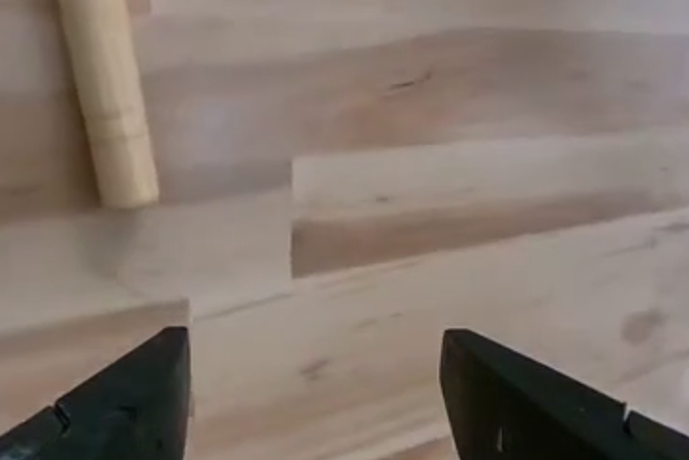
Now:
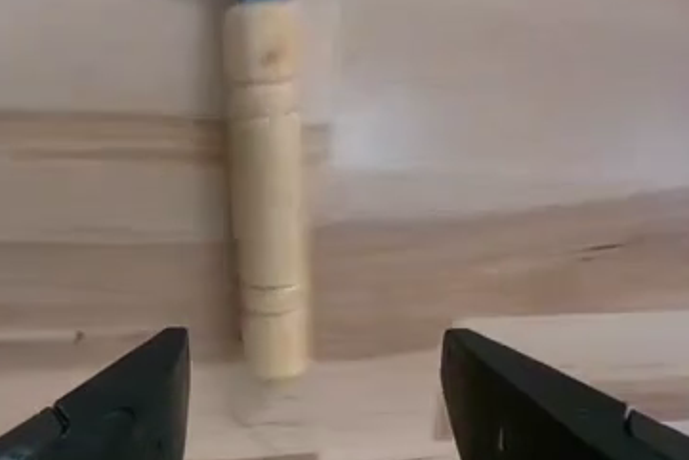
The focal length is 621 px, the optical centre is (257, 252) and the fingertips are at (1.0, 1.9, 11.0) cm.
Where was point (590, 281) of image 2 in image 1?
[397, 117]
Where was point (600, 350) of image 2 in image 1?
[421, 179]
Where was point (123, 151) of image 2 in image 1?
out of view
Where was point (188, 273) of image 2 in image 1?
[32, 122]
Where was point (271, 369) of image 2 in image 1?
[125, 201]
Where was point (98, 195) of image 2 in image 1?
out of view
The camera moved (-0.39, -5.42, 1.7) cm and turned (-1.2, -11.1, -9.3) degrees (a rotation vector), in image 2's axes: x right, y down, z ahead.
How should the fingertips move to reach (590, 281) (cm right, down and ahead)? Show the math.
Same point in image 1: (397, 117)
Lens distortion: small
Without the rotation = (397, 117) rotated by (1.2, 11.1, 9.3) degrees = (555, 130)
Parallax in y = 130 − 281 = -151 px
Pixels from centre = 130 − 252 = -122 px
Depth = (focal length × move down − pixels from centre × move ahead) ÷ parallax = (621 × (-5.42) − (-122) × 1.7) ÷ (-151) = (-3365.82 − (-207.4)) ÷ (-151) = -3158.42 ÷ (-151) = 20.9 cm
Right of the camera = (x − centre x) × depth ÷ focal length = (590 − 257) × 20.9 ÷ 621 = 11.2 cm
Down from the camera = (y − centre y) × depth ÷ focal length = (281 − 252) × 20.9 ÷ 621 = 1.0 cm
From the fingertips = (right, down, depth) − fingertips = (11.2, 1.0, 20.9) − (1.0, 1.9, 11.0) = (10.2, -0.9, 9.9) cm
Would closing now pinch that exact spot? no
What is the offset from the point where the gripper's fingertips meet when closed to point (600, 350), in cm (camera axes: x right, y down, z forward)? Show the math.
Same point in image 1: (421, 179)
Lens distortion: small
Without the rotation = (421, 179) rotated by (1.2, 11.1, 9.3) degrees = (570, 200)
Parallax in y = 200 − 350 = -150 px
Pixels from centre = 200 − 252 = -52 px
Depth = (focal length × move down − pixels from centre × move ahead) ÷ parallax = (621 × (-5.42) − (-52) × 1.7) ÷ (-150) = (-3365.82 − (-88.4)) ÷ (-150) = -3277.42 ÷ (-150) = 21.8 cm
Right of the camera = (x − centre x) × depth ÷ focal length = (600 − 257) × 21.8 ÷ 621 = 12.0 cm
Down from the camera = (y − centre y) × depth ÷ focal length = (350 − 252) × 21.8 ÷ 621 = 3.4 cm
From the fingertips = (right, down, depth) − fingertips = (12.0, 3.4, 21.8) − (1.0, 1.9, 11.0) = (11.0, 1.5, 10.8) cm
Would closing now pinch that exact spot? no
